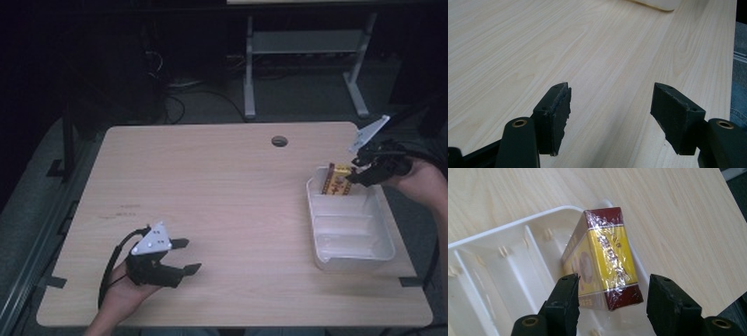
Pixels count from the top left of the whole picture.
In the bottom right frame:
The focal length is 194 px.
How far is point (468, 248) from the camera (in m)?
0.166
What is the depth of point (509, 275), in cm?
20.7
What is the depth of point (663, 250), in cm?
26.7
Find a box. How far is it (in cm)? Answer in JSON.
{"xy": [606, 252], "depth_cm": 11.1}
